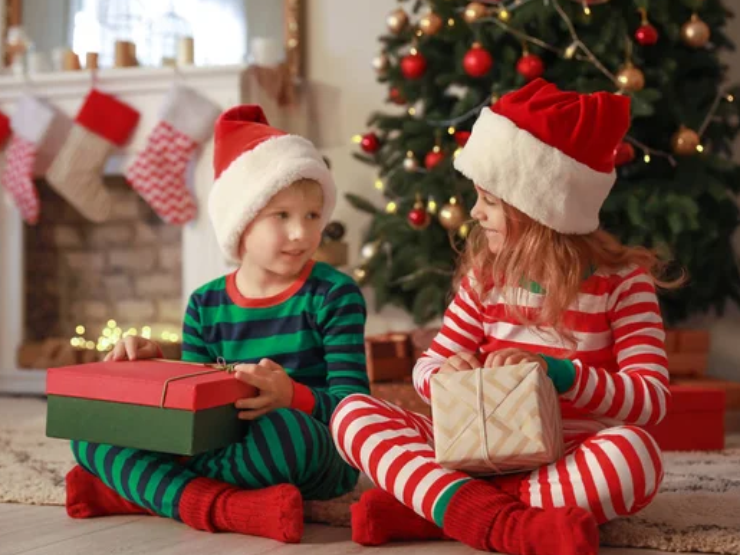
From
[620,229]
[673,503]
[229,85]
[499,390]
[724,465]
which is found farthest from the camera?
[229,85]

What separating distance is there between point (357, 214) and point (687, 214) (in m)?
1.25

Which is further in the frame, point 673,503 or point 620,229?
point 620,229

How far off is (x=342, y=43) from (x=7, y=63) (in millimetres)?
1366

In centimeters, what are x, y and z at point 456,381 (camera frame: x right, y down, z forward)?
(11, 14, 130)

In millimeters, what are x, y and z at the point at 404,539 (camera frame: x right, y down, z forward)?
(49, 374, 1416)

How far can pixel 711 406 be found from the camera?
2275 millimetres

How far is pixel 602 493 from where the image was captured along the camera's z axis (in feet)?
4.19

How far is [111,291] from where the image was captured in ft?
12.3

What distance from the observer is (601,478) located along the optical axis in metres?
1.28

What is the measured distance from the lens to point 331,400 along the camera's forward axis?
5.16 ft

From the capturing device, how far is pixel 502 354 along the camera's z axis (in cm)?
134

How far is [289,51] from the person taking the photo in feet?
11.6

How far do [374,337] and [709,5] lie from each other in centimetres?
129

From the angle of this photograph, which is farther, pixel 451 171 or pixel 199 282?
pixel 199 282

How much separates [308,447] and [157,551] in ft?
0.86

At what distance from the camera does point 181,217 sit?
3330mm

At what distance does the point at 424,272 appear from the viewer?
112 inches

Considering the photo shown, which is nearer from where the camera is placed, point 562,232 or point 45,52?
point 562,232

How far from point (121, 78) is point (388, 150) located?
1.02 m

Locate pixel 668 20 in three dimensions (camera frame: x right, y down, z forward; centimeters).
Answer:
(79, -67, 262)

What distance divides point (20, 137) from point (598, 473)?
2.74 metres

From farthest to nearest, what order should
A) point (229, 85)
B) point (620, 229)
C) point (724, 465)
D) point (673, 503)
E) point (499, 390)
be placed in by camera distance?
point (229, 85) > point (620, 229) > point (724, 465) > point (673, 503) > point (499, 390)
